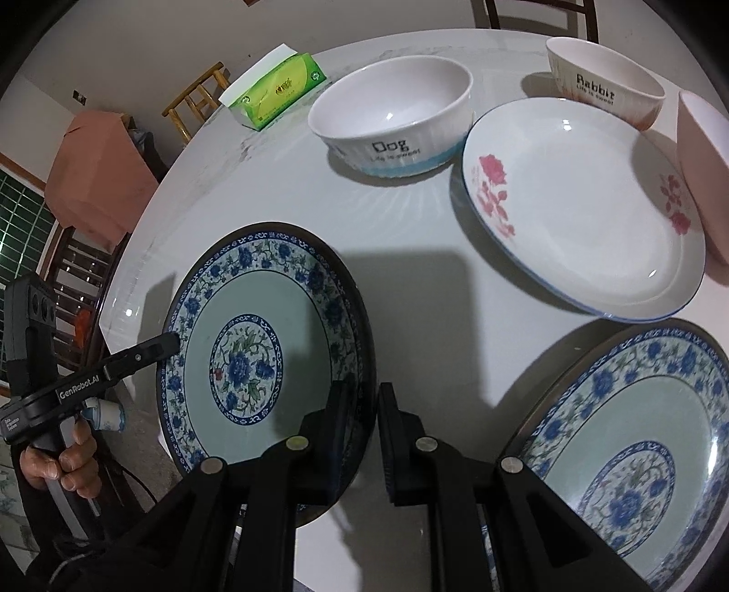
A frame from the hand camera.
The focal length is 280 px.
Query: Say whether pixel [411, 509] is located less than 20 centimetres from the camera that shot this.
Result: Yes
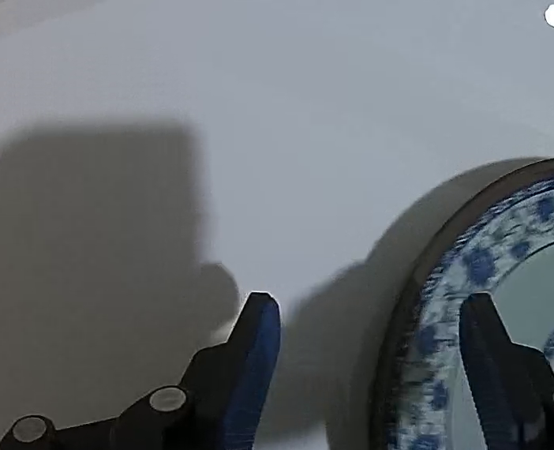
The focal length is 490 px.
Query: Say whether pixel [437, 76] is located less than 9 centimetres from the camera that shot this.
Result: No
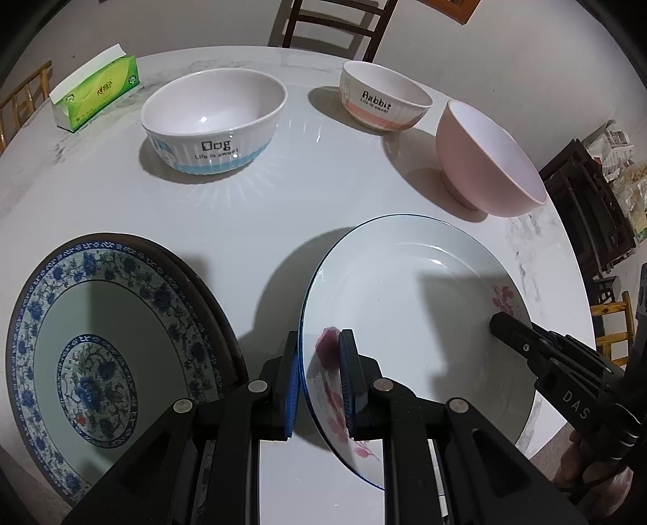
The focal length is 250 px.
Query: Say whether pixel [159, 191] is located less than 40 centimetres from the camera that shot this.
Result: Yes
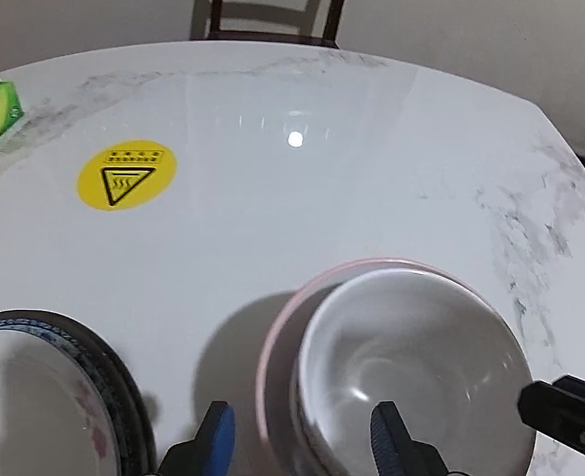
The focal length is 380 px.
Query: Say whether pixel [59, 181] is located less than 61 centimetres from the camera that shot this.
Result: Yes
